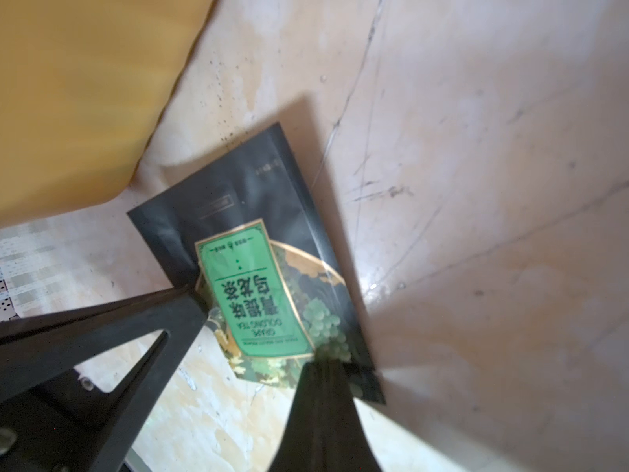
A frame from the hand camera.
What's the distance from my viewpoint to pixel (402, 302)? Use inches.
3.1 inches.
How much distance separates the camera from pixel (566, 415)? Use inches.
2.5 inches.
How distant is pixel (283, 389) from pixel (129, 307)? Use inches.
2.8 inches.
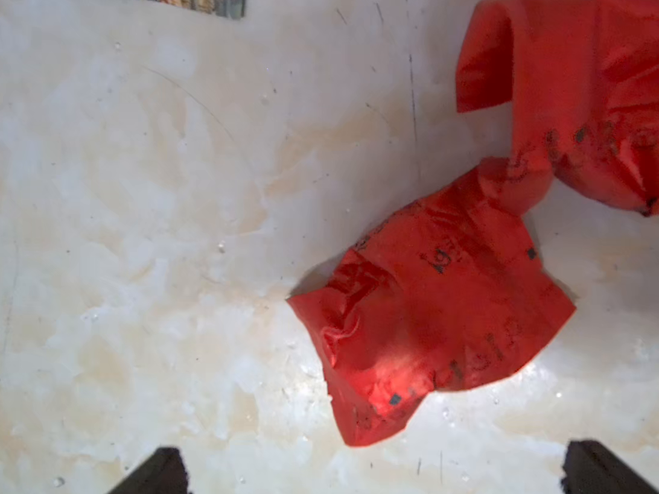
What's the distance from my viewpoint to pixel (35, 54)? Use inches.
7.2 inches.
How much distance separates the camera from pixel (483, 32)? Use inches.
3.6 inches.
How distant is pixel (597, 190) from pixel (483, 32)? Use inches.
1.8 inches.
